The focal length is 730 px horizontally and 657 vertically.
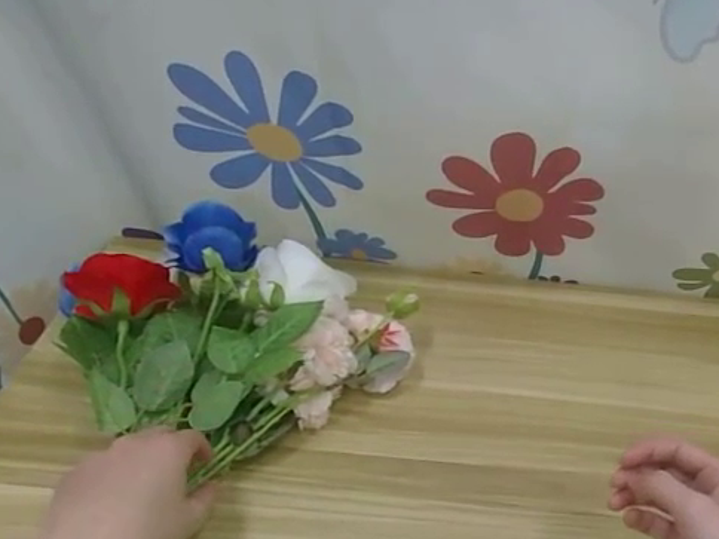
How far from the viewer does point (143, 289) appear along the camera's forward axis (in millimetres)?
659

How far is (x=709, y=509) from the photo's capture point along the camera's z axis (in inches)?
13.78

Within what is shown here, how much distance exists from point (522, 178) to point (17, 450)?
455mm

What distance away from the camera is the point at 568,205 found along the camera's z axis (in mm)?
623

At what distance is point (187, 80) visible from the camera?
0.65 meters

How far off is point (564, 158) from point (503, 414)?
0.792 feet

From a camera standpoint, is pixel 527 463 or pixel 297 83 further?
pixel 297 83

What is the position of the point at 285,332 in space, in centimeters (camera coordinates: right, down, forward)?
(-5.6, 5.4, 59.0)

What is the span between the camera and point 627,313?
66.5 cm

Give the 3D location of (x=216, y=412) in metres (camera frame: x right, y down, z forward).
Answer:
(-0.102, 0.115, 0.561)

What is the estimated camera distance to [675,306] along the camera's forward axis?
66.5 cm

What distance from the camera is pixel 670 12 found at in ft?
1.58

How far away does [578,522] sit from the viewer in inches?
19.96

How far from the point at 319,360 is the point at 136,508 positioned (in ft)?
0.64

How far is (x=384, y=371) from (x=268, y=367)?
3.99 inches

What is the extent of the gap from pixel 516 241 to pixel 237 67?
0.885 ft

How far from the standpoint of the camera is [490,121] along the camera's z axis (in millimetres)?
582

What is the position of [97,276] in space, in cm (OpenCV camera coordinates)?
(-20.0, 1.0, 65.9)

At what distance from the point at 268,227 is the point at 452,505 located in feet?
1.18
